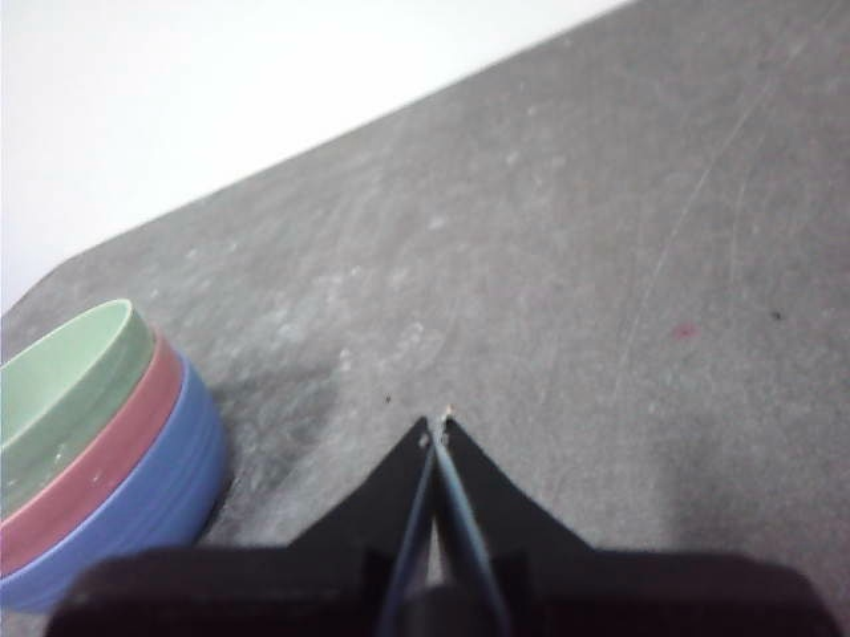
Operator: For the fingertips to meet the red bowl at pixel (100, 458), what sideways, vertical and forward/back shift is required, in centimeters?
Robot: left by 14.0 centimetres / down by 7.5 centimetres / forward by 9.9 centimetres
